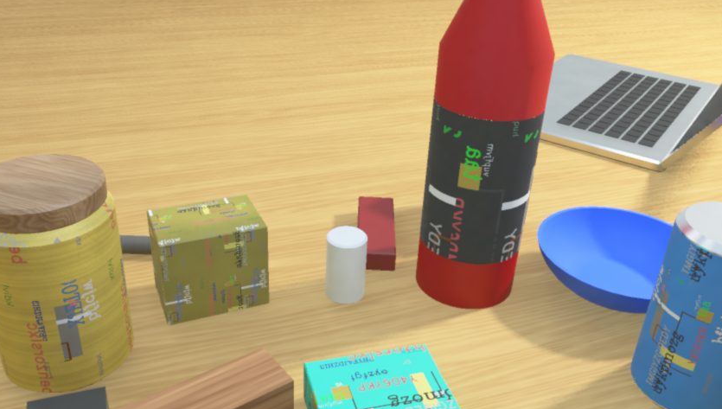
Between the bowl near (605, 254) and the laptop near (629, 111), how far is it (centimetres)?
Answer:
34.8 cm
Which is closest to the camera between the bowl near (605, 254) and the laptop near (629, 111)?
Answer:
the bowl
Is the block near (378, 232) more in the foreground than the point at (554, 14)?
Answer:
yes
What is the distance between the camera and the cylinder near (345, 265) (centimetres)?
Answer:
49.5 cm
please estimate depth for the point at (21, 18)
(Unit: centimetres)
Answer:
115.7 cm
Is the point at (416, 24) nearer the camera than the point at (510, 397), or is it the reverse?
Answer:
the point at (510, 397)
